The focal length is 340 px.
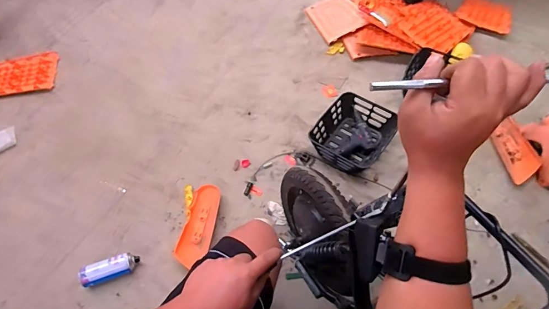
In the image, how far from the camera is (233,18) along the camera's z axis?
2178 millimetres

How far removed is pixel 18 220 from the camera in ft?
4.083

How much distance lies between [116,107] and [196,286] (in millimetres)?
1466

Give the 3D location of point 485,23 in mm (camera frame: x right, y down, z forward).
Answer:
(1258, -779, 2084)

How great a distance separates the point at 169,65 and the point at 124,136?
1.811ft

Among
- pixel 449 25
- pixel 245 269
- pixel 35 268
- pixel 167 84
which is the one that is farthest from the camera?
pixel 449 25

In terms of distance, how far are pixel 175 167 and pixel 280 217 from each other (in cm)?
50.2

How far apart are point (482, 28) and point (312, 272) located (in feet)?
6.332

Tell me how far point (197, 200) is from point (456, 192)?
108.4 cm

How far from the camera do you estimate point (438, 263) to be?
343 mm

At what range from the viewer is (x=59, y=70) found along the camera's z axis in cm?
181.2

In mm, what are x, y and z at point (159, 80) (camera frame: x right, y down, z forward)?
(-625, -402, 1831)

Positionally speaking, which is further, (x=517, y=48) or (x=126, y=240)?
(x=517, y=48)

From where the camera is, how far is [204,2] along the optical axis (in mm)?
2315

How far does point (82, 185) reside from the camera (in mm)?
1373

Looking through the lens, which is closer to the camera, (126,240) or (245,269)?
(245,269)

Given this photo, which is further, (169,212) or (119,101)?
(119,101)

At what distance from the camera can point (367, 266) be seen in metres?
0.414

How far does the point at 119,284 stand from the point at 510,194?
154.5 centimetres

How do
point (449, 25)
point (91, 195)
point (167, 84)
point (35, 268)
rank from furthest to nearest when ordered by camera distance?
point (449, 25), point (167, 84), point (91, 195), point (35, 268)

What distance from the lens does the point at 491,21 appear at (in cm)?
210.5

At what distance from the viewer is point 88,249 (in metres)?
1.227

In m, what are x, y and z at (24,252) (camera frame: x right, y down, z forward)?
(-0.890, 0.347, 1.183)
